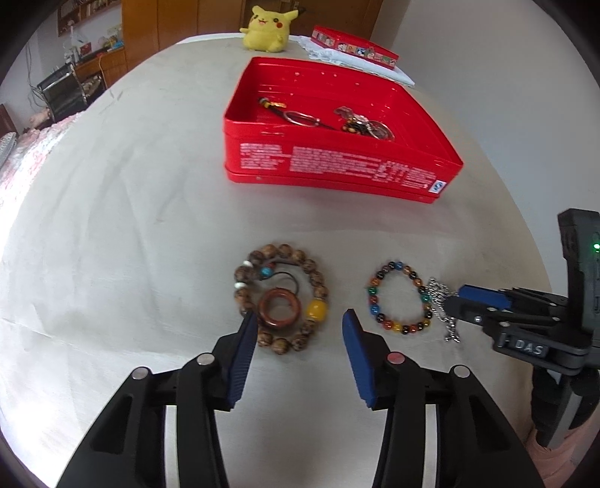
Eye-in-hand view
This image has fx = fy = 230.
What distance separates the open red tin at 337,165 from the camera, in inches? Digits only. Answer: 7.7
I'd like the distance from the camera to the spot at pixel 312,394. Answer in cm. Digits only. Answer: 13.4
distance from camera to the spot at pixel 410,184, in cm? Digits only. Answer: 21.7
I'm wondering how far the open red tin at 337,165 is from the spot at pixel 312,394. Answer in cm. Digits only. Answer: 18.6
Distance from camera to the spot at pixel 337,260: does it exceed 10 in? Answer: no
